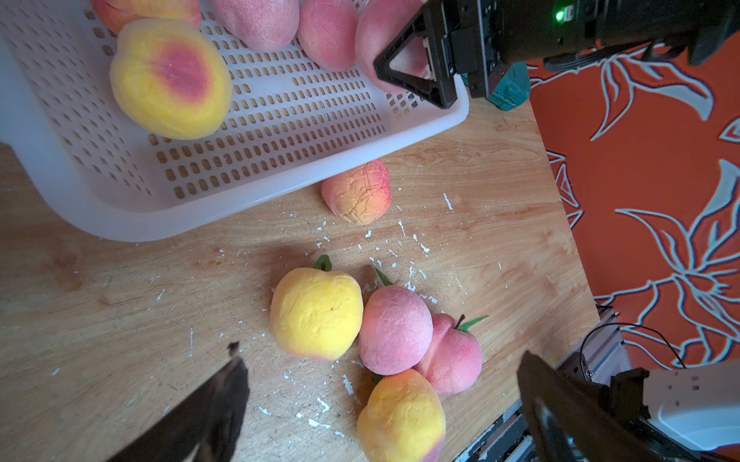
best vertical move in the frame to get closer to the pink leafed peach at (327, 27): up
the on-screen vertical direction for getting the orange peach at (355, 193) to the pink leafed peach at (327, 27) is up
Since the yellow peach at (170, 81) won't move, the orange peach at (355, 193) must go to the left in the image to meet it.
